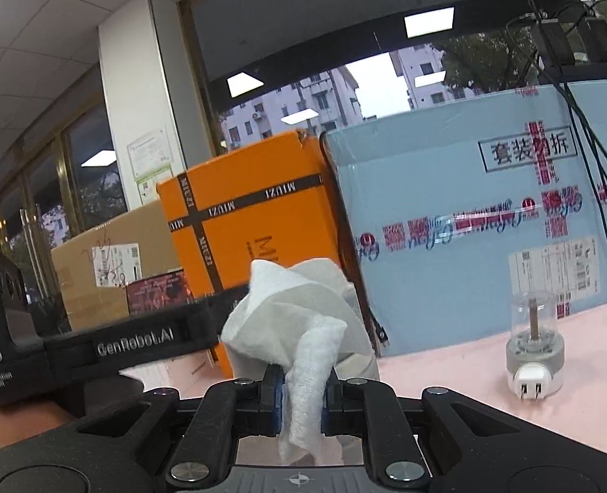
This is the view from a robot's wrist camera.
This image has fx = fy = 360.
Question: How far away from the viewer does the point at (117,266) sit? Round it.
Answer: About 25 inches.

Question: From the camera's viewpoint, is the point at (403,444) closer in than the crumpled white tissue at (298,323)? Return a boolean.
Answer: True

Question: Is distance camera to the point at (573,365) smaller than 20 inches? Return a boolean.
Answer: True

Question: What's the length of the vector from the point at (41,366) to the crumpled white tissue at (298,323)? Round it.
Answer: About 5 inches.

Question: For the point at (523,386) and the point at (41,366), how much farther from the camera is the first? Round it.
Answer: About 5 inches.

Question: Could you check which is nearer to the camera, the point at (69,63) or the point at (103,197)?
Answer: The point at (69,63).

